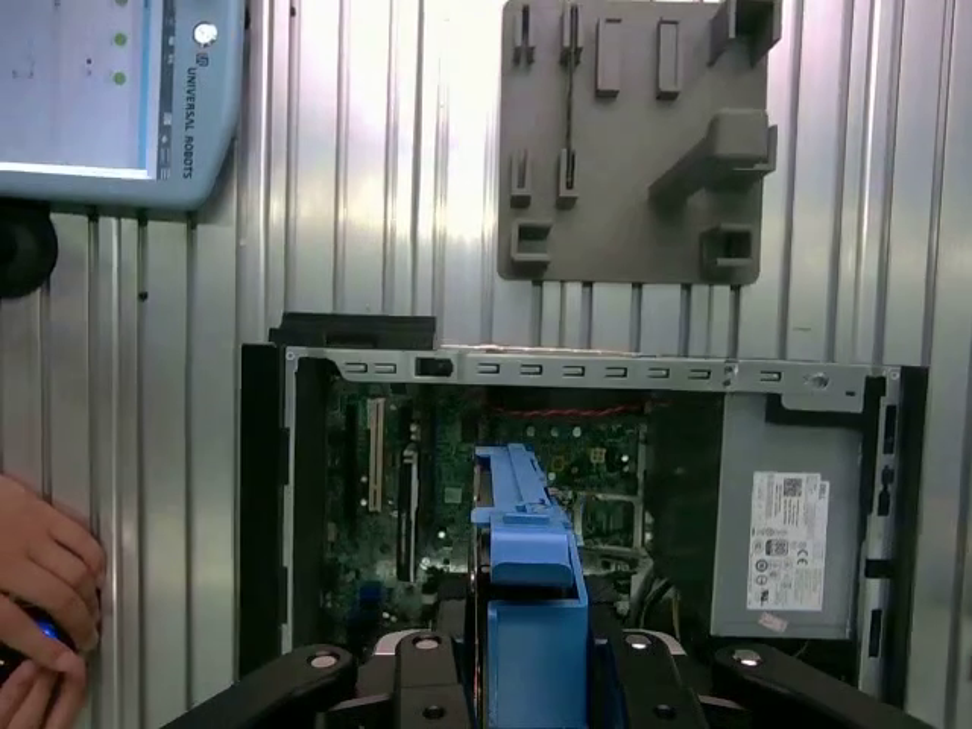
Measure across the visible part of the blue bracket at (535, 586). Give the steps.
Real size ≈ 1.9 cm
Endpoints: (499, 590), (584, 583)
Size in the image = √((584 - 499)² + (590 - 583)²) = 85 px
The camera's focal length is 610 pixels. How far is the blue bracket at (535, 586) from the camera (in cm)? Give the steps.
Depth = focal length · real size / size in the image = 610 · 1.9 / 85 = 13.6 cm
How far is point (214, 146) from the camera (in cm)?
44.2
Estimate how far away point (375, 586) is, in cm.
47.6
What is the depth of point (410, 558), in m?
0.407
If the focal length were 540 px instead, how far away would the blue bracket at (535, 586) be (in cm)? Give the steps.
Depth = focal length · real size / size in the image = 540 · 1.9 / 85 = 12.1 cm
